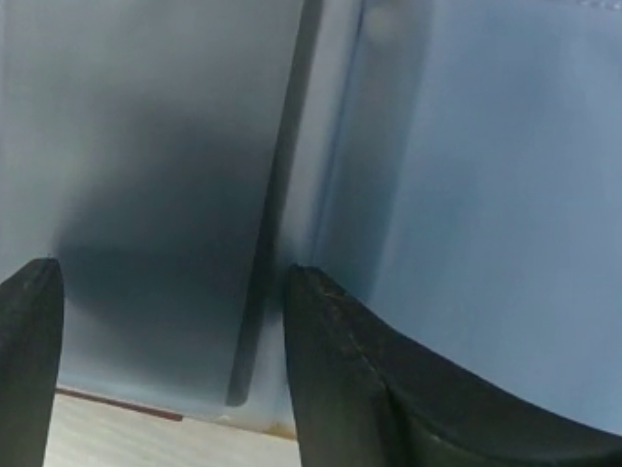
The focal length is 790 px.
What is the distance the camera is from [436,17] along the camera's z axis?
127 mm

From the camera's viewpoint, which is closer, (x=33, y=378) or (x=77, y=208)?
(x=33, y=378)

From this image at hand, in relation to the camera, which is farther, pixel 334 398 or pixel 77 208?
pixel 77 208

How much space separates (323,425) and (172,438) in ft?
0.258

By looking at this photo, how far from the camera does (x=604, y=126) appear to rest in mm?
134

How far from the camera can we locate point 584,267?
144mm

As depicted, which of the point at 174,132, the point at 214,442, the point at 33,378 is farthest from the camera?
the point at 214,442

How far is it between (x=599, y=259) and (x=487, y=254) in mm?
18

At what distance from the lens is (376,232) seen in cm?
14.4

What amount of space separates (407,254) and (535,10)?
4.6 cm

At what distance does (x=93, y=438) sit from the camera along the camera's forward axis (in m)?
0.181

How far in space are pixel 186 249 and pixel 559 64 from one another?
72 mm

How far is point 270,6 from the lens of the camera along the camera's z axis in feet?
0.430

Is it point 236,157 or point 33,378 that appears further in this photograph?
point 236,157

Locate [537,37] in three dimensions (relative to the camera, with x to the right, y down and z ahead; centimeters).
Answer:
(3.5, -3.1, 12.8)

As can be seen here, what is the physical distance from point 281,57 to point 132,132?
0.101ft

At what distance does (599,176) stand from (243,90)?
2.36 inches

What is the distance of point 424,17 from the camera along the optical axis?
128 millimetres

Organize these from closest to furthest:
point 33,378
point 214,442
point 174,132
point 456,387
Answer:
point 456,387
point 33,378
point 174,132
point 214,442

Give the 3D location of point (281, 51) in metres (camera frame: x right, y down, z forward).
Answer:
(-0.005, -0.031, 0.134)

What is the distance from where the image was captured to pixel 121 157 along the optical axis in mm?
144

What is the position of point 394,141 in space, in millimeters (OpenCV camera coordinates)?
(14, -16, 137)

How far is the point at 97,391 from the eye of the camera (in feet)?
0.555
